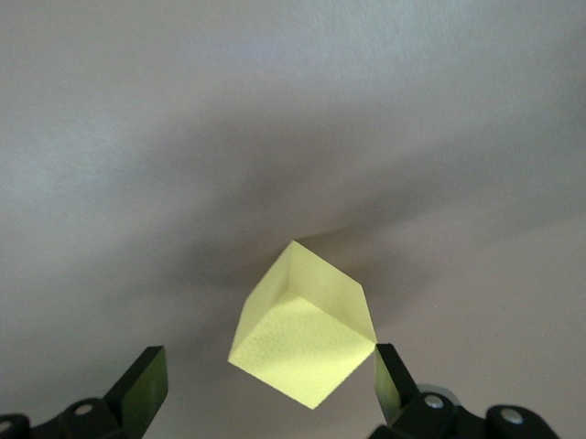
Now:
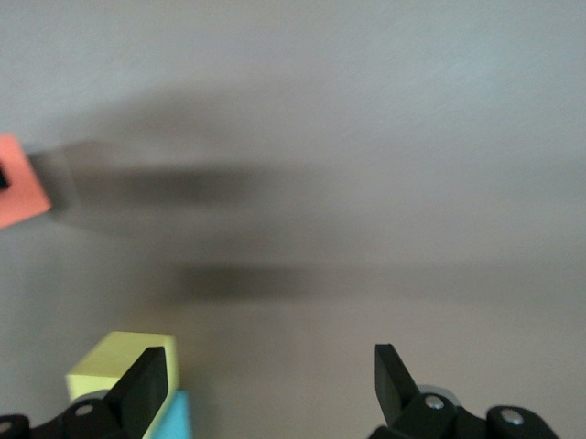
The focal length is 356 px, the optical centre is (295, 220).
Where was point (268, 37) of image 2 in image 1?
[18, 278]
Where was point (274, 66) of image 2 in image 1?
[38, 298]
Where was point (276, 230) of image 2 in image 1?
hidden
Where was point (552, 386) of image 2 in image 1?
out of view
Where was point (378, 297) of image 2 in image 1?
out of view
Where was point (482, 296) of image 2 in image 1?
[338, 414]
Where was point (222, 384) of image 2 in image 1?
out of view
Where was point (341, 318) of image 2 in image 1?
out of view
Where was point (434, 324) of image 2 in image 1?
out of view
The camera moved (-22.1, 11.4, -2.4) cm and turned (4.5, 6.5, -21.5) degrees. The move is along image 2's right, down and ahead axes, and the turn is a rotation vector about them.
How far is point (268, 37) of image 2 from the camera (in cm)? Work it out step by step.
In image 1: (18, 278)
Lens distortion: small
Without the rotation = (18, 278) rotated by (-4.5, -6.5, 21.5) degrees = (-62, 188)
Shift in x = -62 − 268 = -330 px
Pixels from centre = -62 − 295 = -357 px
Depth = (focal length × move right − pixels from centre × move ahead) ÷ shift = (356 × (-22.1) − (-357) × (-2.4)) ÷ (-330) = (-7867.6 − 856.8) ÷ (-330) = -8724.4 ÷ (-330) = 26.4 cm
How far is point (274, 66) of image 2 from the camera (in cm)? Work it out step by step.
In image 1: (38, 298)
Lens distortion: small
Without the rotation = (38, 298) rotated by (-4.5, -6.5, 21.5) degrees = (-50, 217)
Shift in x = -50 − 274 = -324 px
Pixels from centre = -50 − 295 = -345 px
Depth = (focal length × move right − pixels from centre × move ahead) ÷ shift = (356 × (-22.1) − (-345) × (-2.4)) ÷ (-324) = (-7867.6 − 828) ÷ (-324) = -8695.6 ÷ (-324) = 26.8 cm
